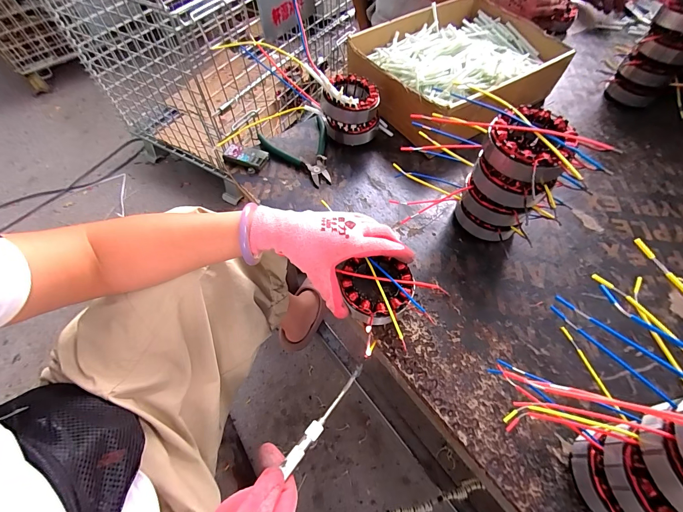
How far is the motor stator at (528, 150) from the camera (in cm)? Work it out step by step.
Edges: (487, 138), (564, 168)
Real size parallel to the image plane ≈ 9.0 cm
Apparent size = √((564 - 487)² + (168 - 138)²) = 83 px
Focal length ≈ 320 px
Depth = focal length · real size / apparent size = 320 · 9.0 / 83 = 34.7 cm
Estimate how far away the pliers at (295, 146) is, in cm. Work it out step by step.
Edges: (295, 124), (318, 188)
Real size parallel to the image plane ≈ 11.1 cm
Apparent size = √((318 - 295)² + (188 - 124)²) = 68 px
Depth = focal length · real size / apparent size = 320 · 11.1 / 68 = 52.2 cm
